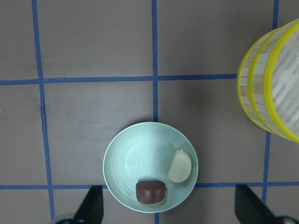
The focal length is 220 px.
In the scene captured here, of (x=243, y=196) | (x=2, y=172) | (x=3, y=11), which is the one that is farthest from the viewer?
(x=2, y=172)

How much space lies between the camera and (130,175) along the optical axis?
47.8cm

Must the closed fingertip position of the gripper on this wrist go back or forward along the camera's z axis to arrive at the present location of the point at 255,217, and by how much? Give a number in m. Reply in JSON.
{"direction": "back", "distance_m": 0.043}

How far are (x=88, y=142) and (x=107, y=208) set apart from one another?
0.160m

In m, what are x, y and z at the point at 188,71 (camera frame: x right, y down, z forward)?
(0.075, -0.084, 0.446)

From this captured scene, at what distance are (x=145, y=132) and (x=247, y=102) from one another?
0.212 metres

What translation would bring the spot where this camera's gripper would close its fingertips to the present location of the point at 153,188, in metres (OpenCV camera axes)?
(-0.007, 0.100, 0.282)

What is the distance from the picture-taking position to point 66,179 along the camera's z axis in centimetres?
48.4

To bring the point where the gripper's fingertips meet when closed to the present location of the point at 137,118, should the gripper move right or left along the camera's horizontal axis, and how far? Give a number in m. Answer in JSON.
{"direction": "left", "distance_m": 0.042}

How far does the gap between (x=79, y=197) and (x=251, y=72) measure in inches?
17.49

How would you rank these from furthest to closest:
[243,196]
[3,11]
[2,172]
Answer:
[2,172] → [3,11] → [243,196]

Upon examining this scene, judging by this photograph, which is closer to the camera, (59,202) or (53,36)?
(53,36)

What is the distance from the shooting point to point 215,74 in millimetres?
446

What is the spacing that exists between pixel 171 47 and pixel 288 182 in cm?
39.1

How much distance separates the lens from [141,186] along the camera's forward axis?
1.487 feet

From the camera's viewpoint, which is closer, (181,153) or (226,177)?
(181,153)

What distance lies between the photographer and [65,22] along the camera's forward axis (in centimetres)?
43.7

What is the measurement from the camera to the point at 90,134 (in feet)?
1.537

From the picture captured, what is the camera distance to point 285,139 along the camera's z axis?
462 mm

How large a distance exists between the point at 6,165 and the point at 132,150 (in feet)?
0.939

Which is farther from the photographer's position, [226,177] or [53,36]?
[226,177]

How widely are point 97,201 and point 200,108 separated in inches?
14.02

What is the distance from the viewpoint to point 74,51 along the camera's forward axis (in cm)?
44.4

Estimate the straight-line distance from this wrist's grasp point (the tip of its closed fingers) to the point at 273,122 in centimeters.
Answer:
25.5

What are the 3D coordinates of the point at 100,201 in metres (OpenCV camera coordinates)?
(-0.033, 0.058, 0.141)

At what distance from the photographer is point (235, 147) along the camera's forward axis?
466 mm

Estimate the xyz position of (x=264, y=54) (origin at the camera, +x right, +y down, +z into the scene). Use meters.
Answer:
(0.186, -0.095, 0.355)
